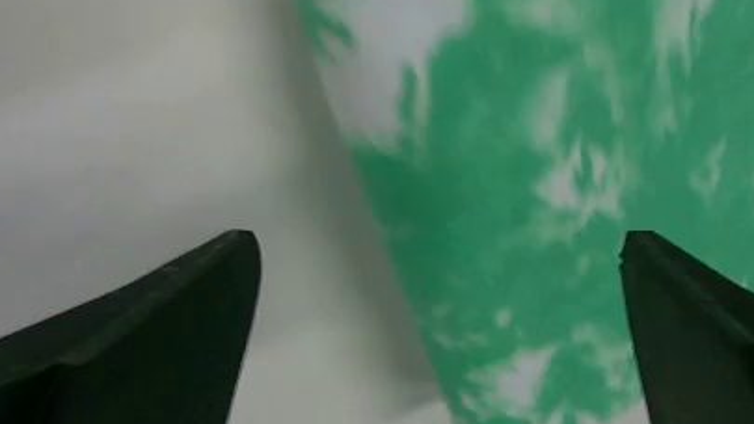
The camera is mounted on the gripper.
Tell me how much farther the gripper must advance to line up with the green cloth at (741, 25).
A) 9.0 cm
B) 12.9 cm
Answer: B
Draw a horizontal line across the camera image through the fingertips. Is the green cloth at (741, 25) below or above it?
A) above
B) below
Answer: A
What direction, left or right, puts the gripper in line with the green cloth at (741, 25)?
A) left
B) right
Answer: B
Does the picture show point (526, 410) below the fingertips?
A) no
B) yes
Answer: B
